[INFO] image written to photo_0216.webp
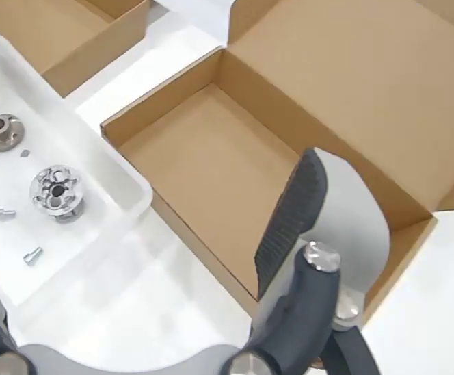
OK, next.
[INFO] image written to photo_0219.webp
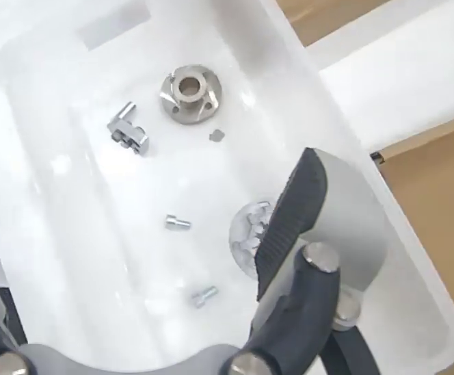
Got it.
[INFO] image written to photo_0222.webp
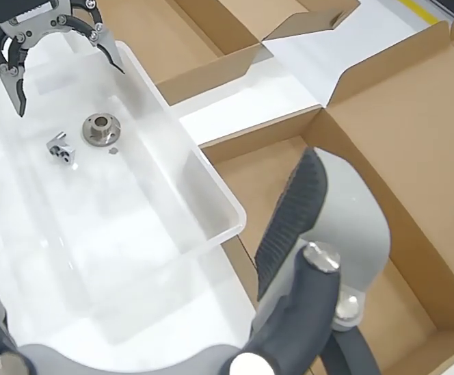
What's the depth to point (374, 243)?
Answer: 3.6in.
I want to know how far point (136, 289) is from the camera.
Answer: 15.3in.
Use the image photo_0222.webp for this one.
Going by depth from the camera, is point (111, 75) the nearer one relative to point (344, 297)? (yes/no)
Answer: No.
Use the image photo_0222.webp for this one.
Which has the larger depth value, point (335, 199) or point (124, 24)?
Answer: Point (124, 24).
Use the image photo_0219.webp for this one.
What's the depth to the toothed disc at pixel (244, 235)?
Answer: 12.0in.
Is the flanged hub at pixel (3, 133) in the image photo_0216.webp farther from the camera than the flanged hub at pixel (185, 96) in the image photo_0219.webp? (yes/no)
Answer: Yes.
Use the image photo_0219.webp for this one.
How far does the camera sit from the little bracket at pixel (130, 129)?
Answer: 11.6in.
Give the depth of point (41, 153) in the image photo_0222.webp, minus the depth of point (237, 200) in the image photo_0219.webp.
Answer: 3.9in.
